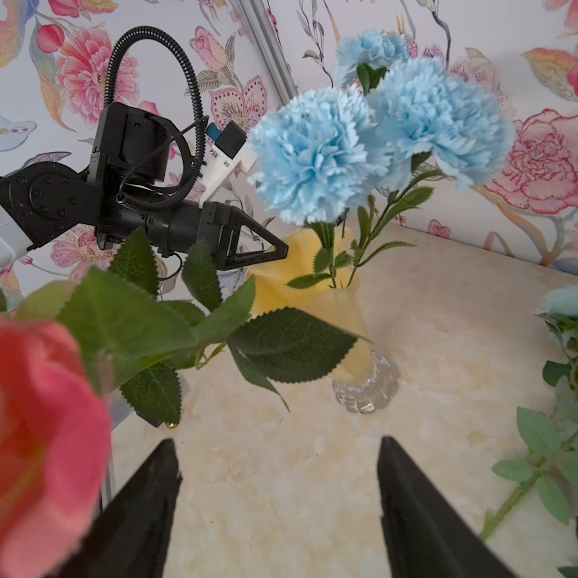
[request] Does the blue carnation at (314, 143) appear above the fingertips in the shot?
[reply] yes
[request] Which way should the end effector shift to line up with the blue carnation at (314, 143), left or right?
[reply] right
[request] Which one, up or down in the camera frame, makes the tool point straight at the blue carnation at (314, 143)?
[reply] up
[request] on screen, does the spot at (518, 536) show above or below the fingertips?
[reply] below
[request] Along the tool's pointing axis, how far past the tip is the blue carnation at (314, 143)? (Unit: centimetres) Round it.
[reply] 13
